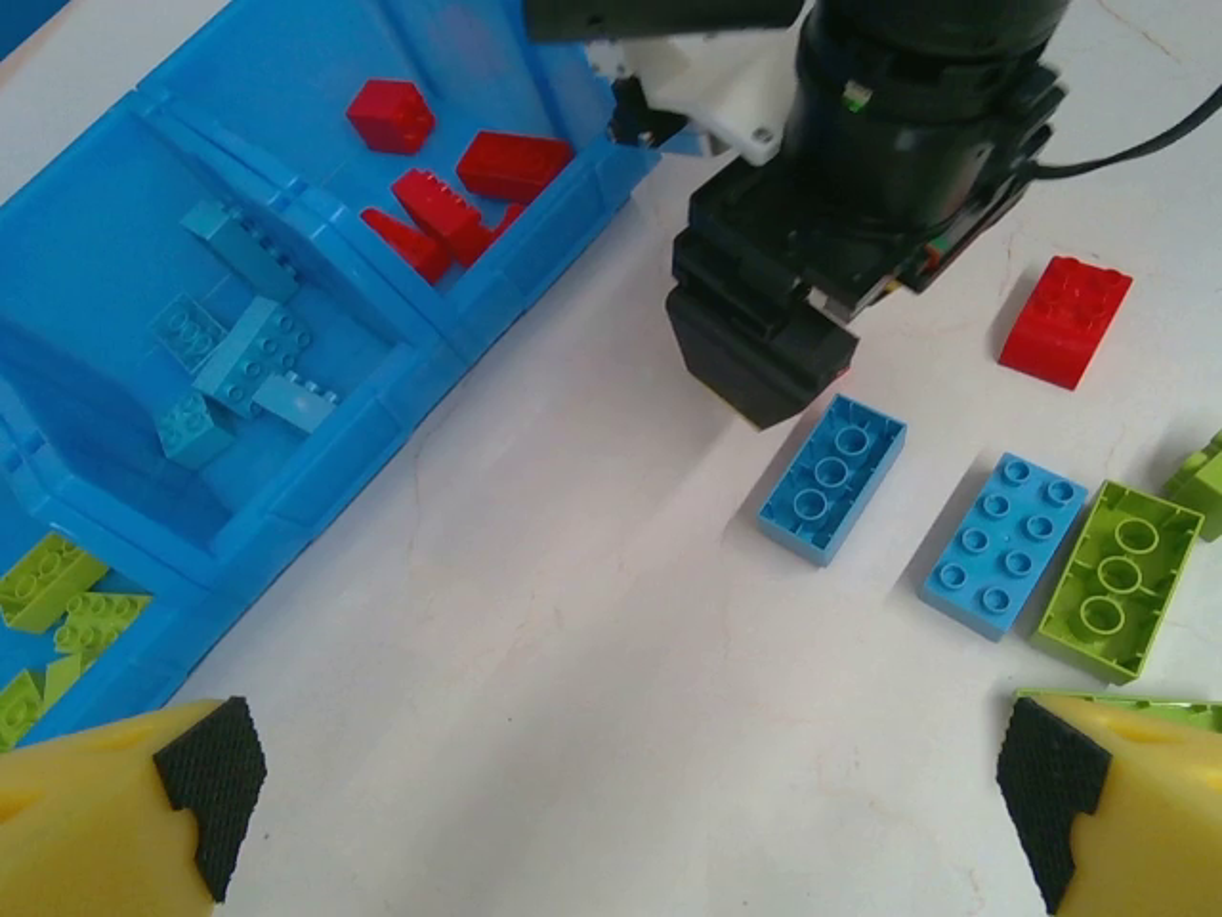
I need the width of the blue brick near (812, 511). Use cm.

~3.3 centimetres

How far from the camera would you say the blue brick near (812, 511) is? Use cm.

~30.3 centimetres

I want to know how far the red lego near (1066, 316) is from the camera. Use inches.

~11.9 inches

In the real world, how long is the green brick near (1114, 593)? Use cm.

~6.6 centimetres

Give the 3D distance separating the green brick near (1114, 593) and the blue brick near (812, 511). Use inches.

~4.2 inches

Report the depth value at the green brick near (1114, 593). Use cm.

~25.6 centimetres

